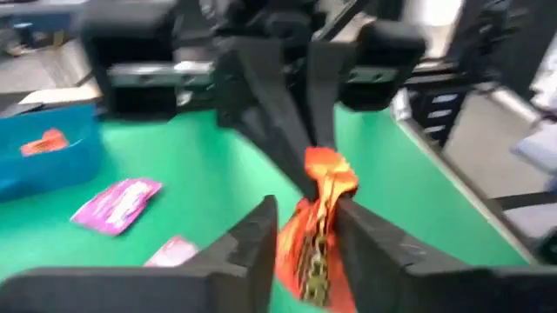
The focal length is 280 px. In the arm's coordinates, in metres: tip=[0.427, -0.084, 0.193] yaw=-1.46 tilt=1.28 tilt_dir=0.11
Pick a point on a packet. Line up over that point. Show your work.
Packet: at (318, 230)
Where the gripper would land: (307, 208)
Gap right in the picture ≈ 0.004 m
Gap up in the picture ≈ -0.010 m
Picture right, in the arm's axes = (cos(yaw), sin(yaw)) = (cos(-1.46), sin(-1.46)) = (0.111, -0.994)
Picture up, in the arm's axes = (-sin(yaw), cos(yaw)) = (0.994, 0.111)
Move = gap right · picture right + gap up · picture up = 0.004 · (0.111, -0.994) + (-0.010) · (0.994, 0.111) = (-0.009, -0.005) m
New position = tip + move = (0.427, -0.084) + (-0.009, -0.005) = (0.418, -0.089) m
Length of the move = √((-0.009)² + (-0.005)²) = 0.010 m
Lined up to begin with (within 0.02 m)? 0.010 < 0.02, so yes
